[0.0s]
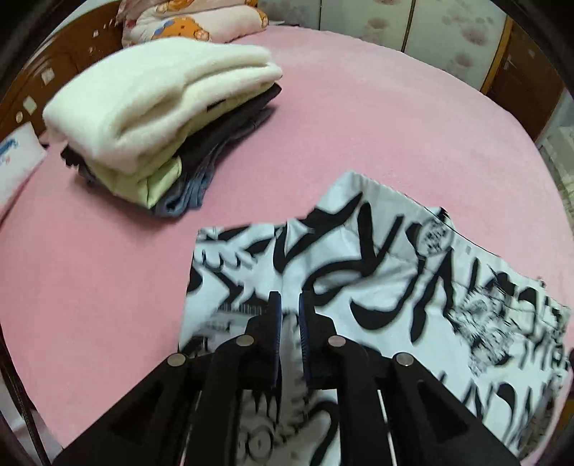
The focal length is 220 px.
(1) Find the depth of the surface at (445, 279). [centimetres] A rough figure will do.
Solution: 14
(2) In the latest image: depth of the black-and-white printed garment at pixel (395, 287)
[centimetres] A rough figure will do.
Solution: 14
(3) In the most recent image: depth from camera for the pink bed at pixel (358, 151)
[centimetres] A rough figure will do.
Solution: 25
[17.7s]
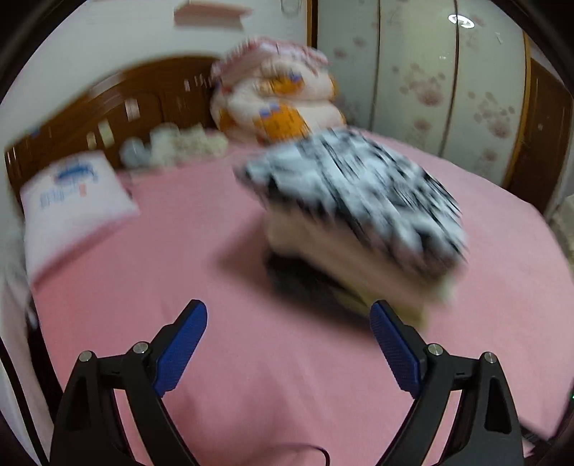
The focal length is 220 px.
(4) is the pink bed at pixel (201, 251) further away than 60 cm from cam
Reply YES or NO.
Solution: NO.
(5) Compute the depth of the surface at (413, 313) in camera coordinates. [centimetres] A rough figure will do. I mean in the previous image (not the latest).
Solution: 14
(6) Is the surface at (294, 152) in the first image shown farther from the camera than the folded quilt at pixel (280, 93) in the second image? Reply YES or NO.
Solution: NO.
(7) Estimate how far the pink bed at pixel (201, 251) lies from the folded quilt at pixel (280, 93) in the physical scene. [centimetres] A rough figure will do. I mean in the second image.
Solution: 81
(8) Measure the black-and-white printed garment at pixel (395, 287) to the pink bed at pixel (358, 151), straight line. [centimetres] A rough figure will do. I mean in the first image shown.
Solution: 18
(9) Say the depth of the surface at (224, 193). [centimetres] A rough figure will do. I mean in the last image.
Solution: 61
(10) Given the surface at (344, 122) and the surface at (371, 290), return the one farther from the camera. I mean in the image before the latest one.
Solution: surface at (344, 122)
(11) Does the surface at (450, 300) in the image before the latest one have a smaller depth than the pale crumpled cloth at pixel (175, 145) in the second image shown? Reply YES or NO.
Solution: YES.
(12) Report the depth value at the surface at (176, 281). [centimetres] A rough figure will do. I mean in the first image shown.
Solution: 17
